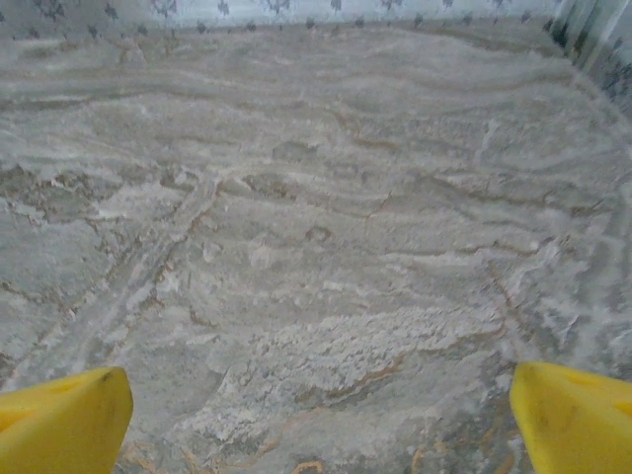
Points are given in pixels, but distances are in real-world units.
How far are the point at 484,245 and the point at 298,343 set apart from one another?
0.120m

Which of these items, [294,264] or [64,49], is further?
[64,49]

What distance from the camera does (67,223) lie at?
237 mm

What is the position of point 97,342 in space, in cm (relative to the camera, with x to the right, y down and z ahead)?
(-10.9, 5.2, 18.9)

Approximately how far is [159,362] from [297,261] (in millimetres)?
86

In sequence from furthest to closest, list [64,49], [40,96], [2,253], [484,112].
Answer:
[64,49]
[40,96]
[484,112]
[2,253]

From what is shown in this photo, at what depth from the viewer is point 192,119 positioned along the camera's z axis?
0.300 meters

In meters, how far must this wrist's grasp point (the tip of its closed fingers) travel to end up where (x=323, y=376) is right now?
0.089

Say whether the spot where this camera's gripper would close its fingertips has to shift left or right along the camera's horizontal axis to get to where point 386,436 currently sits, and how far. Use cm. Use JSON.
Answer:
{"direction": "right", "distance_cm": 2.8}

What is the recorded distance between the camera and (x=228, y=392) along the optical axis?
0.569ft

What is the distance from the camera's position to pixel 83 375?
0.279 ft

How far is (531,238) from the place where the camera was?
224 millimetres

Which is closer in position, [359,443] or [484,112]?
[359,443]

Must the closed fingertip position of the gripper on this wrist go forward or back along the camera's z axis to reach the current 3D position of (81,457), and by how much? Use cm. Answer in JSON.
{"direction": "back", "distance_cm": 1.7}

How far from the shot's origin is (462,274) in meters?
0.209

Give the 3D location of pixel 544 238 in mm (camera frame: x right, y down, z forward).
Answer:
(133, 1, 223)

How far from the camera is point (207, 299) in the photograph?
0.203 meters

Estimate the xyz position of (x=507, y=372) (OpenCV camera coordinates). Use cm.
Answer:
(8.7, 6.2, 17.6)

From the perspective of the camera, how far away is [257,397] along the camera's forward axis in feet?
0.565

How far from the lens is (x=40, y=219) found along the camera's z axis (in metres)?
0.239

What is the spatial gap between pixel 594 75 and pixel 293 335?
0.422m

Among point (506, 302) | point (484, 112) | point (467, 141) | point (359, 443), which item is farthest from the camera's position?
point (484, 112)

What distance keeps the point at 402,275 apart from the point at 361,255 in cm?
2.5

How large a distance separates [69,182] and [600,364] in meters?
0.326

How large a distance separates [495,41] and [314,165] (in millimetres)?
246

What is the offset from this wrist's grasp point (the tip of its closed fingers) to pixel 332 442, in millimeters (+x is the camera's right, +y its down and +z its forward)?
(5, 51, 67)

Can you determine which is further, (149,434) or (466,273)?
(466,273)
